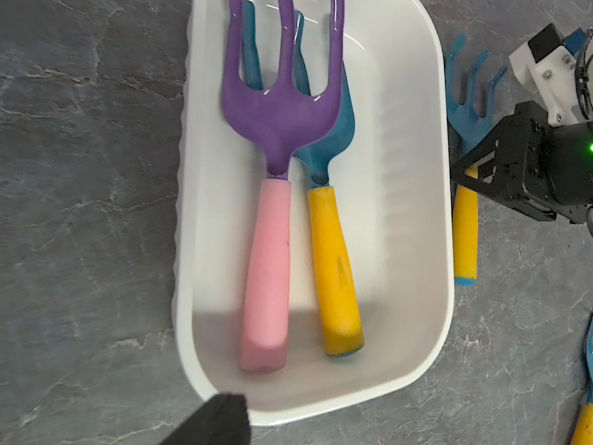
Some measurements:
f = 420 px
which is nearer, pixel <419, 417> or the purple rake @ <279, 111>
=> purple rake @ <279, 111>
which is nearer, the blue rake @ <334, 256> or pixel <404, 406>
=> blue rake @ <334, 256>
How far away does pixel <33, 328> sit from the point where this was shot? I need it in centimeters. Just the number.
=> 23.9
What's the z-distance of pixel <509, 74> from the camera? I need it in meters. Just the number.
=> 0.414
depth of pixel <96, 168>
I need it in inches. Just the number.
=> 9.9
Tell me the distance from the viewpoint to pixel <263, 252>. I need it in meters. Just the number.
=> 0.257
